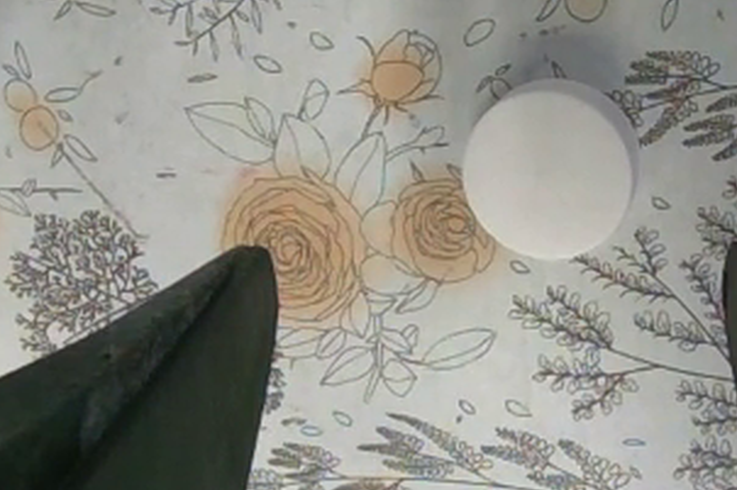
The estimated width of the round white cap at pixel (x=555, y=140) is 4 cm.
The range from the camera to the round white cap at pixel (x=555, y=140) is 23 cm.
